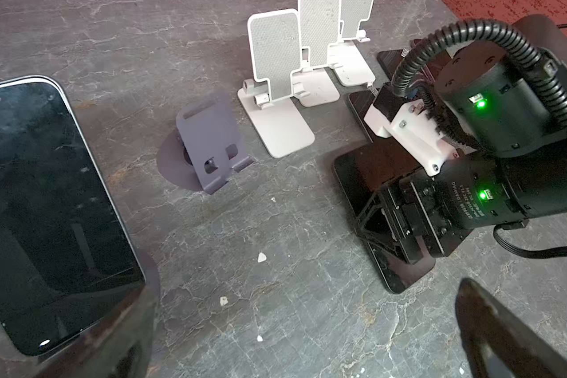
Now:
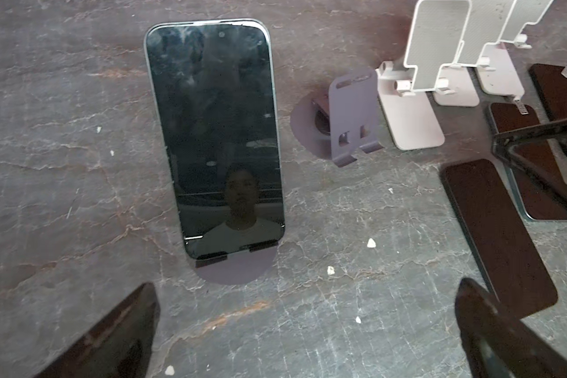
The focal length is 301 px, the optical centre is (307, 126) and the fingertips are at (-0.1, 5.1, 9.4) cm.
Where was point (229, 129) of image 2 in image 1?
[39, 197]
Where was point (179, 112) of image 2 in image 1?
out of view
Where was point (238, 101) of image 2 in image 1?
[42, 165]
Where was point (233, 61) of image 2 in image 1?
[21, 124]
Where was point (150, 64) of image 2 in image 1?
out of view
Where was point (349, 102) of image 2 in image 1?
[204, 128]
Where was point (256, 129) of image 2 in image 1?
[75, 187]
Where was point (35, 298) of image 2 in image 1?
out of view
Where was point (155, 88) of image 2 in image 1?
out of view
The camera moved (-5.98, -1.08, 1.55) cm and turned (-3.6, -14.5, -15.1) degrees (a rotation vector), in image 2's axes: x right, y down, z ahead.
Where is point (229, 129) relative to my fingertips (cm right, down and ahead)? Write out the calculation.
In image 1: (39, 197)
Lens distortion: small
Corrected for the turn = (39, 197) rotated by (3.6, 14.5, 15.1) degrees = (148, 117)
Shift in x = 148 - 229 = -81 px
Pixels from centre = 148 - 307 = -159 px
Depth = (focal length * move right - pixels from centre * move ahead) / shift = (301 * (-5.98) - (-159) * 1.55) / (-81) = (-1799.98 - (-246.45)) / (-81) = -1553.53 / (-81) = 19.2 cm
Right of the camera = (x - centre x) * depth / focal length = (229 - 307) * 19.2 / 301 = -5.0 cm
Down from the camera = (y - centre y) * depth / focal length = (129 - 126) * 19.2 / 301 = 0.2 cm
Offset = (right, down, depth) - fingertips = (-5.0, 0.2, 19.2) - (-0.1, 5.1, 9.4) = (-4.9, -4.9, 9.8) cm
Between the fingers? no
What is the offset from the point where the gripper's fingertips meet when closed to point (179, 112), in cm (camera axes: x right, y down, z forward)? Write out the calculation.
In image 1: out of view, so can't triangulate
Estimated depth ~ 18.0 cm
Right of the camera = (x - centre x) * depth / focal length = (179 - 307) * 18.0 / 301 = -7.7 cm
Down from the camera = (y - centre y) * depth / focal length = (112 - 126) * 18.0 / 301 = -0.8 cm
Offset = (right, down, depth) - fingertips = (-7.7, -0.8, 18.0) - (-0.1, 5.1, 9.4) = (-7.6, -5.9, 8.6) cm
Between the fingers? no
